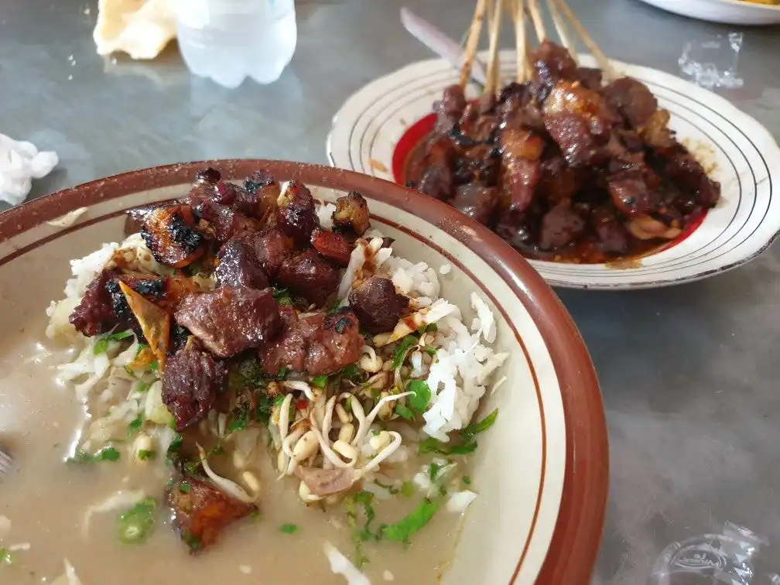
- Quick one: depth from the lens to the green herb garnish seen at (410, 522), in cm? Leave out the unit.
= 25
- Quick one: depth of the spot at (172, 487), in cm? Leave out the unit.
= 25
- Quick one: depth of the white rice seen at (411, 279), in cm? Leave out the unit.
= 28
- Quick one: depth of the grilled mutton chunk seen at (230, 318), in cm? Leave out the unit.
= 25
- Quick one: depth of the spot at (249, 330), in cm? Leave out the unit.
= 25
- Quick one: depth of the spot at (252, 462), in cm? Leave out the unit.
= 26
